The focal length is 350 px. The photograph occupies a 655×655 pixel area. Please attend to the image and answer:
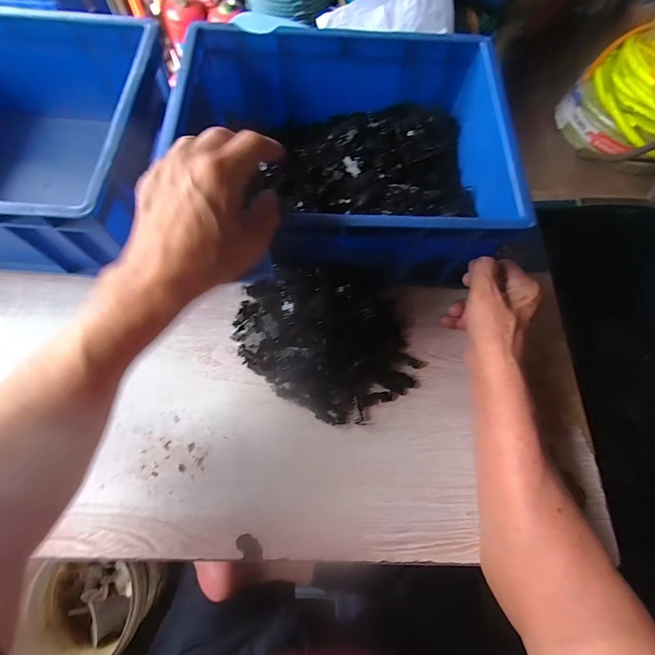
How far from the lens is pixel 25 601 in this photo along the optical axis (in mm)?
775

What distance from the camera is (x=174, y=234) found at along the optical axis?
0.22 meters

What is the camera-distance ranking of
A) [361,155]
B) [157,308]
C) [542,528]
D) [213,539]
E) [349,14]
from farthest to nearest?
[349,14] → [361,155] → [213,539] → [542,528] → [157,308]

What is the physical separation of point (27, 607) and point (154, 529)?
2.662 feet

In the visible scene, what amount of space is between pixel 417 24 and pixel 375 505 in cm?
127.1

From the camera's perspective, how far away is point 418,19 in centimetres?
100.8

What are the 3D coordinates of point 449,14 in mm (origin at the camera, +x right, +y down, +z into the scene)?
(371, -948, 1058)

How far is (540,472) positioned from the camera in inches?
11.13

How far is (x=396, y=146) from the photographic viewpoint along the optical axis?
44.6cm

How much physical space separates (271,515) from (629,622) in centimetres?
27.6

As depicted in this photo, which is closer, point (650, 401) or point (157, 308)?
point (157, 308)

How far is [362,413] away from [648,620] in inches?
9.84

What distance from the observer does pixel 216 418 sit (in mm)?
362

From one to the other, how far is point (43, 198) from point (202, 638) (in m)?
0.59

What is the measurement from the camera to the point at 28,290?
0.40 m

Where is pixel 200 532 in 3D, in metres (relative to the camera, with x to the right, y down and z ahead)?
(-0.118, 0.190, 0.324)

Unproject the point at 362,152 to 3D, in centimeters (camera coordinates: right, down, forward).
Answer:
(4.3, -21.3, 42.4)

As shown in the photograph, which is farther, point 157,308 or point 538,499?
point 538,499

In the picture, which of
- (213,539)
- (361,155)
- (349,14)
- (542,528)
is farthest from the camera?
(349,14)

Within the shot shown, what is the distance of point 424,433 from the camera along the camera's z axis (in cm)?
36.7

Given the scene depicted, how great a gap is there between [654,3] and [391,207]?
104.30 inches

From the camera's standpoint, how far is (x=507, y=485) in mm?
291
